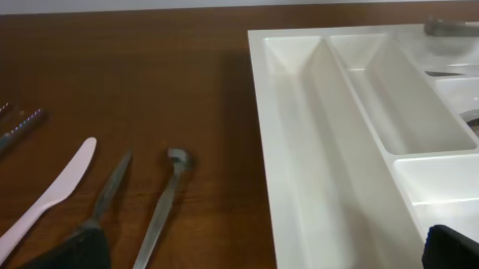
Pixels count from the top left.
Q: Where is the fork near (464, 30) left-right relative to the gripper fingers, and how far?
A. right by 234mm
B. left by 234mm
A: A
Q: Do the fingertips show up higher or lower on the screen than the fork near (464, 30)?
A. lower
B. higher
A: A
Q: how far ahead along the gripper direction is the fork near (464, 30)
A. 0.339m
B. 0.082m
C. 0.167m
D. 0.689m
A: A
